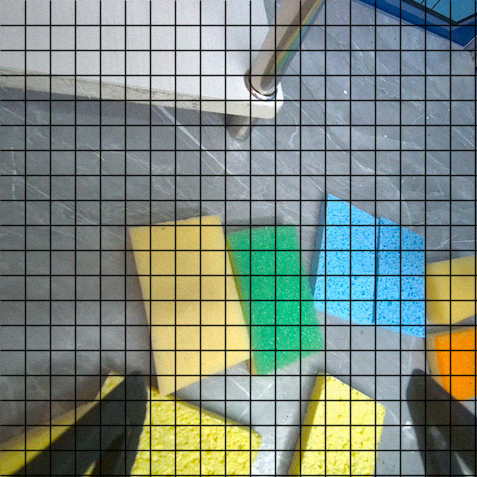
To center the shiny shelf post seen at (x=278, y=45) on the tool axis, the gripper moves zero centimetres right and twelve centimetres up.
